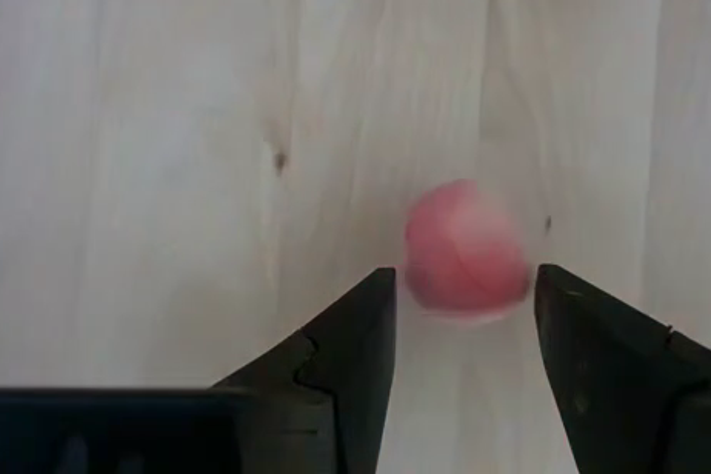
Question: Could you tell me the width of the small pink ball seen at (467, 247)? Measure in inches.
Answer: 1.0 in

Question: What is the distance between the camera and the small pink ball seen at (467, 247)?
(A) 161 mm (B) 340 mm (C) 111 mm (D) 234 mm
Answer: C

